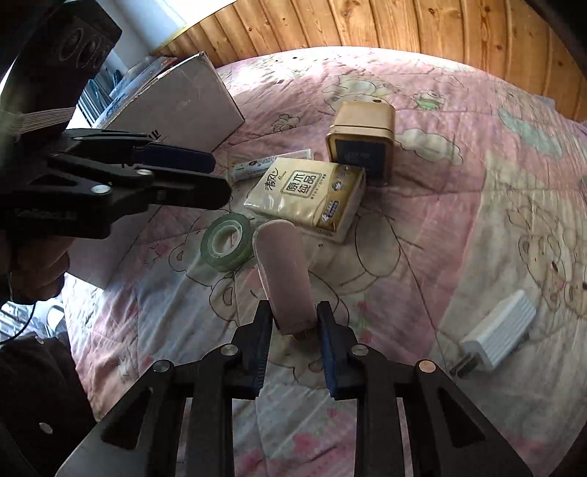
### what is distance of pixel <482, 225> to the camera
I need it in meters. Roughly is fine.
0.12 m.

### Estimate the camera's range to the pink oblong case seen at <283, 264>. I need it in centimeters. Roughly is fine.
11 cm.

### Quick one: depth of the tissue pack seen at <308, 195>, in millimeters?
140 mm.

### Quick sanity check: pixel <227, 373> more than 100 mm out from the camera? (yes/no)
No.

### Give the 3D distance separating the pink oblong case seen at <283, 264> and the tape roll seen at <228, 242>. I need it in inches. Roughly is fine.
3 in.

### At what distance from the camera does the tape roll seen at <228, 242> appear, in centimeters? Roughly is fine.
17 cm.

